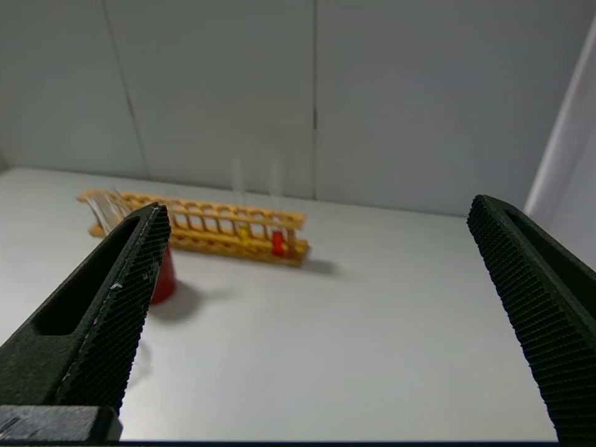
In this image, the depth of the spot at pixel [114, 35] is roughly 75.7 centimeters.
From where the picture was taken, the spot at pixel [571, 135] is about 63.0 centimeters away.
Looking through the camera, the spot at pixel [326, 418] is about 45.9 centimeters away.
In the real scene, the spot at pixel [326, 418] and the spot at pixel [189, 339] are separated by 21.7 centimeters, point to point.
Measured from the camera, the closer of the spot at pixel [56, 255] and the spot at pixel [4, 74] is the spot at pixel [56, 255].
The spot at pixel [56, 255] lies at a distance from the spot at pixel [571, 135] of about 88.4 centimeters.
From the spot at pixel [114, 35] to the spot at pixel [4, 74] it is 31.5 centimeters.
